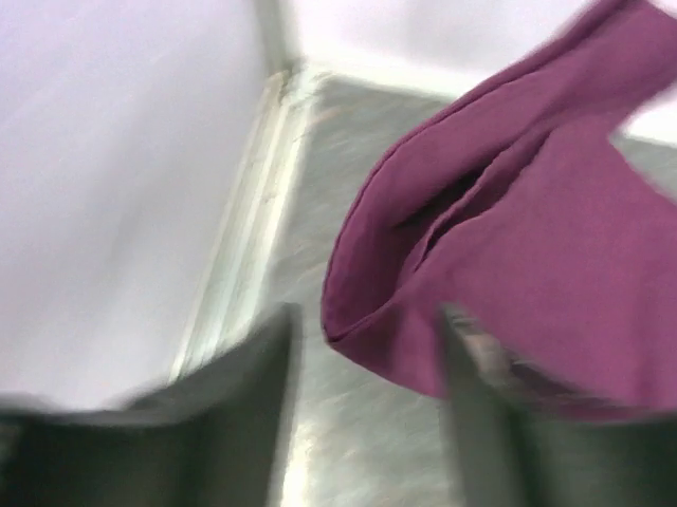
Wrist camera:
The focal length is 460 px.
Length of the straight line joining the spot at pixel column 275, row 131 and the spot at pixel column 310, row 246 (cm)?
15.9

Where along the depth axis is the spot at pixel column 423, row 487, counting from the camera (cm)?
42.4

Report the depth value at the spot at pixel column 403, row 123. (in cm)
55.9

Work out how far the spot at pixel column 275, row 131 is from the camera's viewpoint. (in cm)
56.4

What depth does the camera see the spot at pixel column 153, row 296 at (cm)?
42.0

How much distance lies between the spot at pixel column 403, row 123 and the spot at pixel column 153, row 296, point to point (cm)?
34.5

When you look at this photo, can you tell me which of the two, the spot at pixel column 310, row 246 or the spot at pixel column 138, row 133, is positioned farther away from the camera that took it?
spot at pixel column 310, row 246

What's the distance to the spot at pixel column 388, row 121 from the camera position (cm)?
56.0

